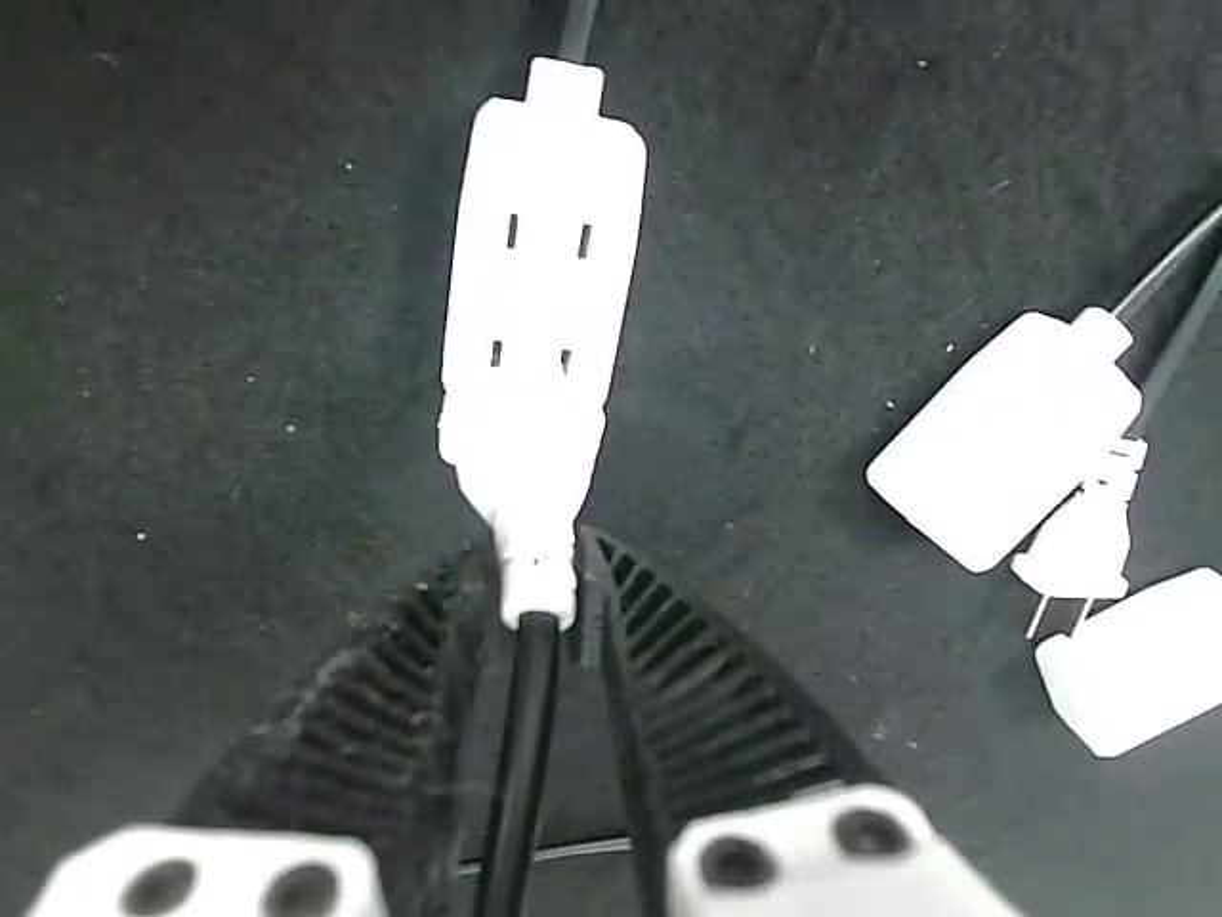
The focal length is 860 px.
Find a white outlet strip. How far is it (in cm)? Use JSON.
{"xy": [545, 287], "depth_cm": 14.1}
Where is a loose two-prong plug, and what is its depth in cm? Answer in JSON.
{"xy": [1079, 553], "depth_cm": 20.0}
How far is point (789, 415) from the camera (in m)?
0.185
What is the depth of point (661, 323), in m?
0.171
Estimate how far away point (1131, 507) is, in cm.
20.9
